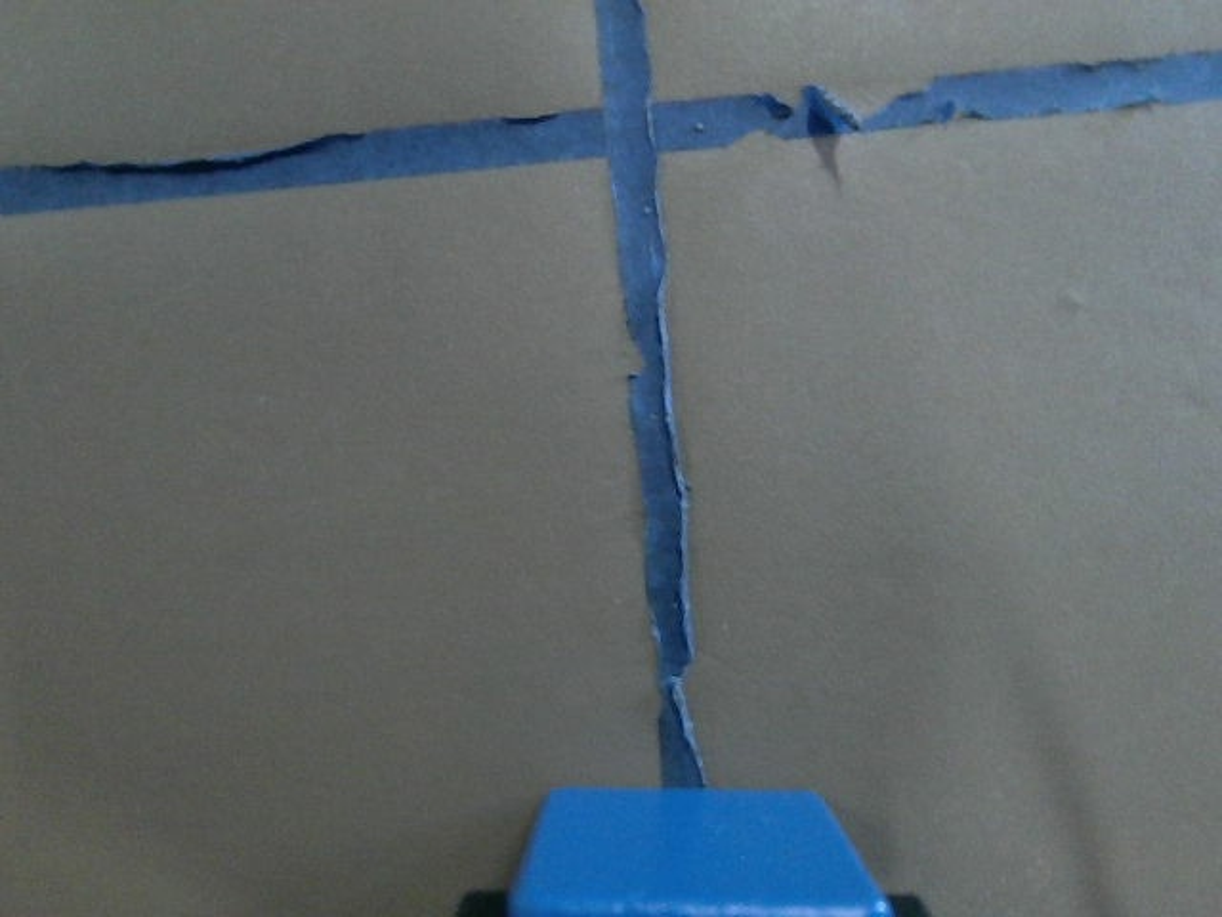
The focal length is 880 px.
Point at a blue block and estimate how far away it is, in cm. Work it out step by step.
Location: (613, 851)
Edges: (527, 853), (856, 853)
Apparent size = 856 - 527 = 329 px
Physical size ≈ 4.8 cm
Distance from the camera = focal length · physical size / apparent size = 880 · 4.8 / 329 = 12.8 cm
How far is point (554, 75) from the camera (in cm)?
17.2
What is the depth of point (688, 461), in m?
0.167
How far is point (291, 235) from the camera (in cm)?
17.1
